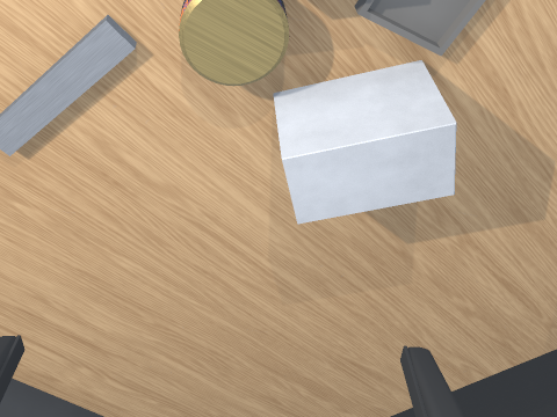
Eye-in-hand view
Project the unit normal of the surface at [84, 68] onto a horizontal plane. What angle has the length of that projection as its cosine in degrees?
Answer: 90 deg
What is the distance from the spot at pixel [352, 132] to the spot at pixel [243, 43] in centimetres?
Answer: 10.8 centimeters
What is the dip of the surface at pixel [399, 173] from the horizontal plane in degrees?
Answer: 0 deg
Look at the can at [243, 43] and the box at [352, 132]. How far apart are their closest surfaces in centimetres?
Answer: 3.4 centimeters
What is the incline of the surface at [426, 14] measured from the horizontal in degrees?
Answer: 0 deg
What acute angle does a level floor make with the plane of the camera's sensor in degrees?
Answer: 43 deg
